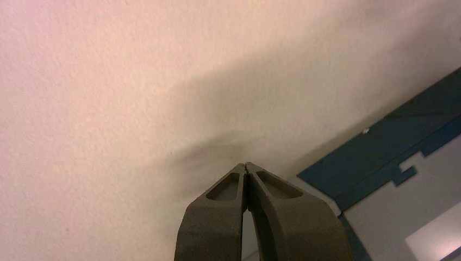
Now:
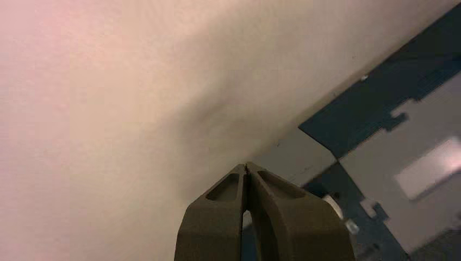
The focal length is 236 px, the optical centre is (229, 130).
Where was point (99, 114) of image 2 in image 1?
[136, 194]
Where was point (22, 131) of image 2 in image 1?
[50, 198]
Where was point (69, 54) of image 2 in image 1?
[125, 132]
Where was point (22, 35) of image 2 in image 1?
[86, 108]
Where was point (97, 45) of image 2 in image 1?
[154, 130]
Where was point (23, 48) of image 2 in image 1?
[83, 120]
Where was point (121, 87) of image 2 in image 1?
[166, 171]
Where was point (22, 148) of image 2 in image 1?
[43, 216]
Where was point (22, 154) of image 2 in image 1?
[41, 222]
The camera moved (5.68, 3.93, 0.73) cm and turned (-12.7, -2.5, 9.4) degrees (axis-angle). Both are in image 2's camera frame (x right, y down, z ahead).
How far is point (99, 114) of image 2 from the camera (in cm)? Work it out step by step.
In image 1: (136, 194)
Lens distortion: small
Without the rotation = (136, 194) rotated by (12.7, 2.5, -9.4) degrees = (158, 152)
Parallax in x = 158 − 99 = 59 px
Pixels from centre = 158 − 229 = -71 px
Depth = (focal length × move right − pixels from centre × move ahead) ÷ parallax = (236 × 5.68 − (-71) × 0.73) ÷ 59 = (1340.48 − (-51.83)) ÷ 59 = 1392.31 ÷ 59 = 23.6 cm
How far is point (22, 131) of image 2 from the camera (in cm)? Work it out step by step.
In image 1: (50, 198)
Lens distortion: small
Without the rotation = (50, 198) rotated by (12.7, 2.5, -9.4) degrees = (82, 168)
Parallax in x = 82 − 22 = 60 px
Pixels from centre = 82 − 229 = -147 px
Depth = (focal length × move right − pixels from centre × move ahead) ÷ parallax = (236 × 5.68 − (-147) × 0.73) ÷ 60 = (1340.48 − (-107.31)) ÷ 60 = 1447.79 ÷ 60 = 24.1 cm
